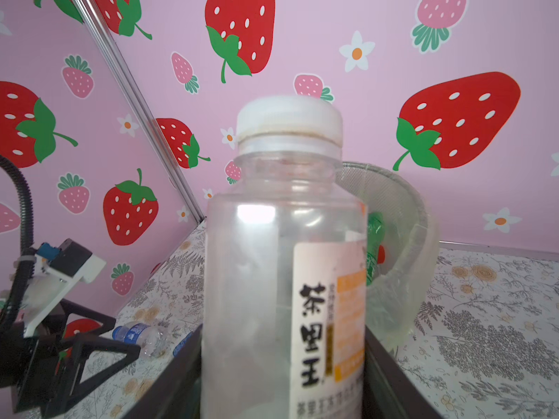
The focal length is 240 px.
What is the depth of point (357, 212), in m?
0.07
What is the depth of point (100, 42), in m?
0.63
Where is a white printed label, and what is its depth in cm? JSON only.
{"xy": [329, 265], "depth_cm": 6.1}
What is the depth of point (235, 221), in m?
0.07
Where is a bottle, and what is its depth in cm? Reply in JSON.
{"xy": [284, 261], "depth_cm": 6.1}
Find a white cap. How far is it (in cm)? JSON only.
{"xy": [280, 115], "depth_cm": 7.1}
